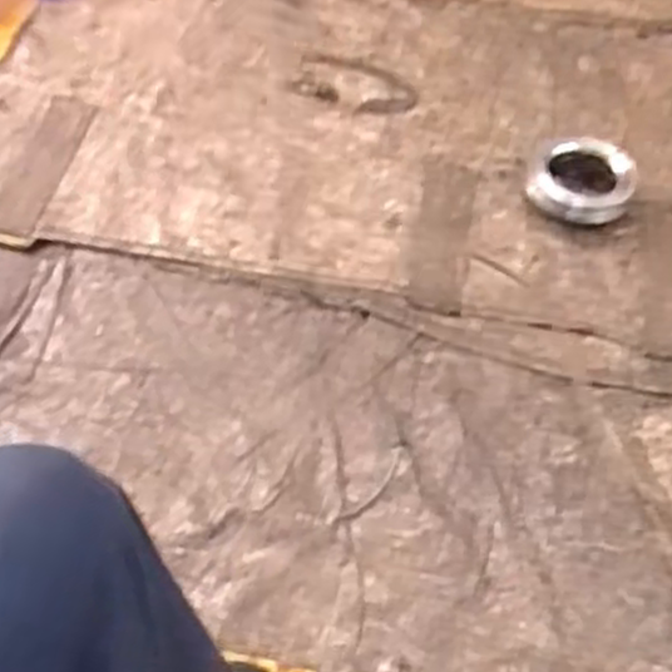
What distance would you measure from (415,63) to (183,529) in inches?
34.68

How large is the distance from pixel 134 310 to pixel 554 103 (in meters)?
0.733

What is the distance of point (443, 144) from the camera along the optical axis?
1.431m

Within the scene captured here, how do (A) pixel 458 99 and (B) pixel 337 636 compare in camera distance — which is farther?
(A) pixel 458 99

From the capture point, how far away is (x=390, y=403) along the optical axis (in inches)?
44.90

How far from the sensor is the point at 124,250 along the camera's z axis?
50.15 inches

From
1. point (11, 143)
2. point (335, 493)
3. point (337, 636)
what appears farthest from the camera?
point (11, 143)

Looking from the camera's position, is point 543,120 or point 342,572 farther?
point 543,120

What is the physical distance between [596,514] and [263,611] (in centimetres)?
37.6

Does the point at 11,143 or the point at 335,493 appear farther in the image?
the point at 11,143

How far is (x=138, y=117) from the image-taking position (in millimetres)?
1441

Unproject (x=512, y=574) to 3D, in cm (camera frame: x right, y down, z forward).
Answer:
(18.4, 24.9, 100.8)

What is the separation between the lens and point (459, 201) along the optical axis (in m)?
1.361

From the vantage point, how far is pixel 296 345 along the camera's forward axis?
118.6 cm

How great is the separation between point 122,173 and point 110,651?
959mm

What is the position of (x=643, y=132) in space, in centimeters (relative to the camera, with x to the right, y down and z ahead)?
(45.6, -30.1, 143.6)

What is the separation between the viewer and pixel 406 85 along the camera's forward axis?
1.546 metres

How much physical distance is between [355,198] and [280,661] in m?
0.673

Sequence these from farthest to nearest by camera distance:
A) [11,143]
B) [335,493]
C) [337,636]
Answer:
1. [11,143]
2. [335,493]
3. [337,636]

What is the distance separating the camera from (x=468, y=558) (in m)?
1.015

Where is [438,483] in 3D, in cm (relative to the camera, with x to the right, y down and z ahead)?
(11.2, 16.1, 106.1)

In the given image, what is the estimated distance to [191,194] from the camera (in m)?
1.363

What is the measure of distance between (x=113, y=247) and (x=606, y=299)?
0.641 metres
